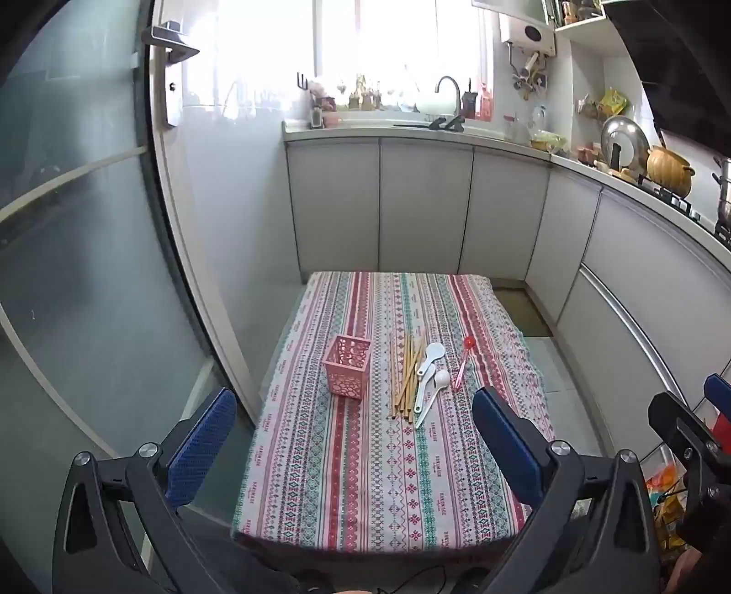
Find how much deeper pixel (x=409, y=204) is than pixel (x=359, y=128) in this image. Use centimetres.

About 20 centimetres.

From where the camera is, is pixel (x=280, y=216) the more distant one compared to pixel (x=317, y=95)? (yes/no)

No.

How far into the scene is pixel (x=505, y=246), counting from the camera, in centimetres?

About 125 centimetres.

Tell me which of pixel (x=177, y=262) and pixel (x=256, y=332) sits nearer to the lens.

Pixel (x=177, y=262).

Measure how far pixel (x=317, y=95) and pixel (x=280, y=216) are from each other. Use centimetres.

About 92 centimetres.

